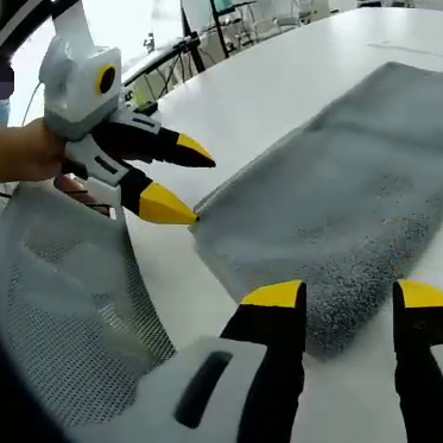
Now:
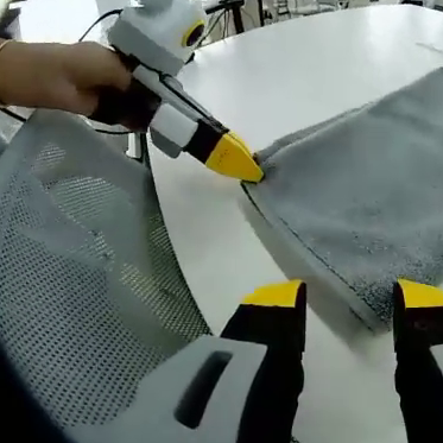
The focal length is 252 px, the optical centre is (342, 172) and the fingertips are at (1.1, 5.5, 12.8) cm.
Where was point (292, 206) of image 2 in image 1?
[232, 242]
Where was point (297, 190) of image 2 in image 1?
[236, 225]
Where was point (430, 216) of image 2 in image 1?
[381, 221]
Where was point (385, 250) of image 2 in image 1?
[333, 266]
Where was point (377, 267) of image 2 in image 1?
[326, 285]
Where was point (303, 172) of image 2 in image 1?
[243, 205]
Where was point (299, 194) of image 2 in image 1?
[239, 228]
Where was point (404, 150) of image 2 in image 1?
[345, 158]
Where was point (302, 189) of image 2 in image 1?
[241, 223]
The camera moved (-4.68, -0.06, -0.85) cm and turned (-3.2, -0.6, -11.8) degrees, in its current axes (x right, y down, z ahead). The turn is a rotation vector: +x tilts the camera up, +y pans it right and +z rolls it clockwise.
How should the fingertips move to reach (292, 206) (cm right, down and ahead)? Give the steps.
In image 1: (232, 242)
Lens distortion: too large to triangulate
Estimated depth ≈ 17.7 cm
Right of the camera = (x - centre x) × depth / focal length = (292 - 342) × 17.7 / 252 = -3.5 cm
Down from the camera = (y - centre y) × depth / focal length = (206 - 172) × 17.7 / 252 = 2.4 cm
Offset = (right, down, depth) - fingertips = (-3.5, 2.4, 17.7) - (1.1, 5.5, 12.8) = (-4.6, -3.1, 4.9) cm
If I closed now, would that point be between the fingertips? no
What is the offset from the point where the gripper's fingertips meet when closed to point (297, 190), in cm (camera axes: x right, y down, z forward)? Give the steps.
In image 1: (236, 225)
Lens distortion: too large to triangulate
Estimated depth ≈ 18.7 cm
Right of the camera = (x - centre x) × depth / focal length = (297 - 342) × 18.7 / 252 = -3.3 cm
Down from the camera = (y - centre y) × depth / focal length = (190 - 172) × 18.7 / 252 = 1.3 cm
Offset = (right, down, depth) - fingertips = (-3.3, 1.3, 18.7) - (1.1, 5.5, 12.8) = (-4.4, -4.2, 5.9) cm
If I closed now, would that point be between the fingertips? no
